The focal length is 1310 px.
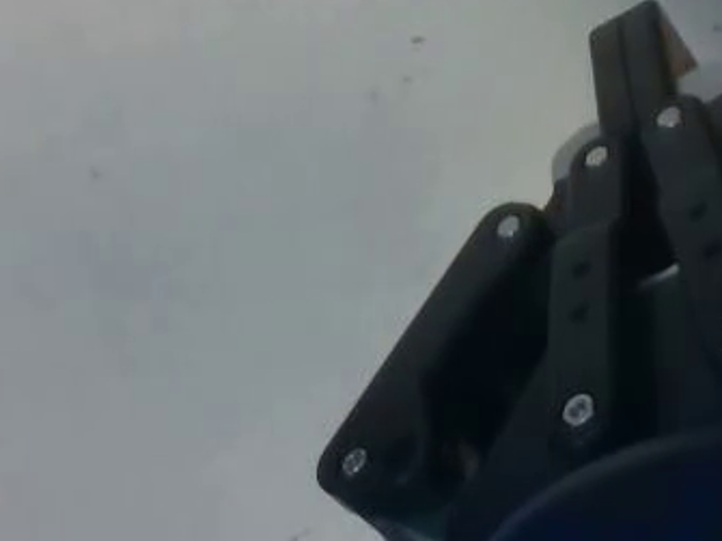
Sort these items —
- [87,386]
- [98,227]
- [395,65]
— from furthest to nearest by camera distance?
[87,386], [98,227], [395,65]

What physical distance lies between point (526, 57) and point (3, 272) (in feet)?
0.788

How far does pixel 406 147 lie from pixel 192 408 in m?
0.172

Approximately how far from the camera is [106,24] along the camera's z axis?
489mm

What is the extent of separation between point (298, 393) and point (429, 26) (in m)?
0.191

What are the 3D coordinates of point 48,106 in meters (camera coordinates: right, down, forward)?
(-0.118, -0.062, 0.514)

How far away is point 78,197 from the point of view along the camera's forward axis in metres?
0.537

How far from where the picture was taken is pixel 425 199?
519 millimetres

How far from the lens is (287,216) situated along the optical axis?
0.532 meters

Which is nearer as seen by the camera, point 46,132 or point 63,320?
point 46,132

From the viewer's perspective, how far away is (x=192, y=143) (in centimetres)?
51.6

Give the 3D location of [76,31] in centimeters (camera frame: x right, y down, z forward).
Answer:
(-10.3, -8.8, 49.3)

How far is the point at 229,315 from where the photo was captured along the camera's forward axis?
0.567 m

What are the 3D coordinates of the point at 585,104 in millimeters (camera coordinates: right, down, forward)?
(84, -62, 485)

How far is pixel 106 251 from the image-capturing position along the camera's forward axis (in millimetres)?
552

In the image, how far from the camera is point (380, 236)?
20.96 inches

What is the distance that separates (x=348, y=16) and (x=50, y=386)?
0.764ft

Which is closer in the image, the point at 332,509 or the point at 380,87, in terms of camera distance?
the point at 380,87

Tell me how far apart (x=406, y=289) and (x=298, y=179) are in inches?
2.65

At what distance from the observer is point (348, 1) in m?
0.472

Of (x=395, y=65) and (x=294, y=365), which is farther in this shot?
(x=294, y=365)

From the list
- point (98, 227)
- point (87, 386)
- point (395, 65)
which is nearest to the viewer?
point (395, 65)

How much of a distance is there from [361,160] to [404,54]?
0.163 feet
